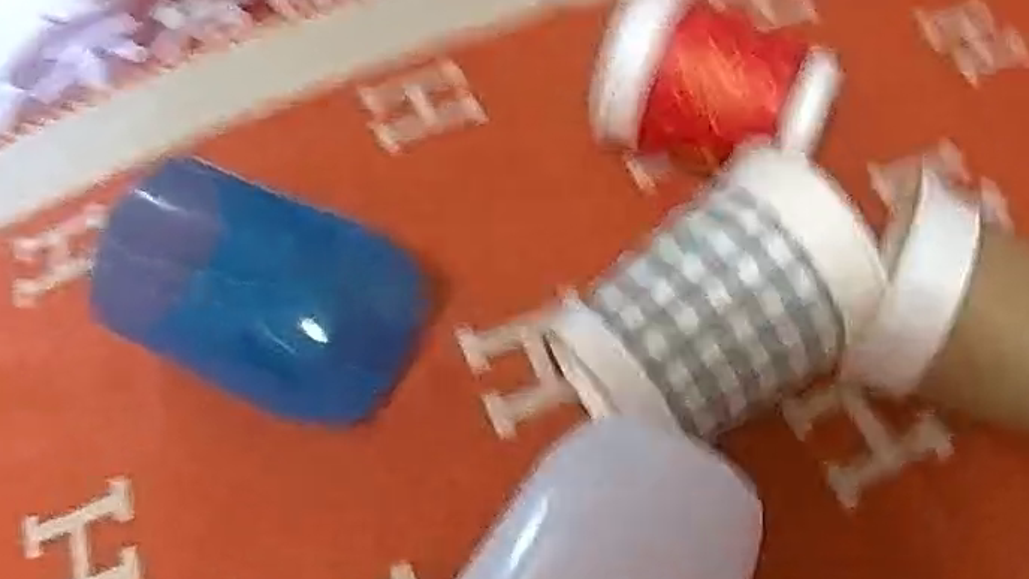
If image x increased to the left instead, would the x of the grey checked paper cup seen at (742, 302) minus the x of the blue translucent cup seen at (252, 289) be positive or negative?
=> Negative.
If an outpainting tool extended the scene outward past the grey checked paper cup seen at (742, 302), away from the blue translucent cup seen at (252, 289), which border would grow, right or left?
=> Right.
